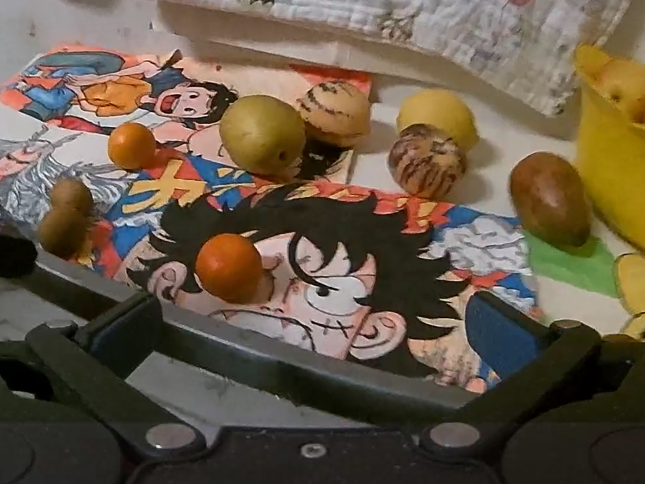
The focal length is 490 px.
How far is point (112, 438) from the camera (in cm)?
5.2
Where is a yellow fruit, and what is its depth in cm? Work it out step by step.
Position in the image: (439, 109)
Opposite edges: (401, 105), (475, 127)
Apparent size = √((475 − 401)² + (127 − 105)²) = 77 px
Real size ≈ 5.9 cm
Depth = focal length × real size / apparent size = 490 × 5.9 / 77 = 37.5 cm
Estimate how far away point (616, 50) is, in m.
0.36
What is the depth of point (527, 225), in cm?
30.0
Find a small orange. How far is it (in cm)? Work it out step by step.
Position in the image: (230, 269)
Opposite edges: (197, 254), (260, 278)
Apparent size = √((260 − 197)² + (278 − 254)²) = 67 px
Real size ≈ 3.4 cm
Depth = focal length × real size / apparent size = 490 × 3.4 / 67 = 24.9 cm
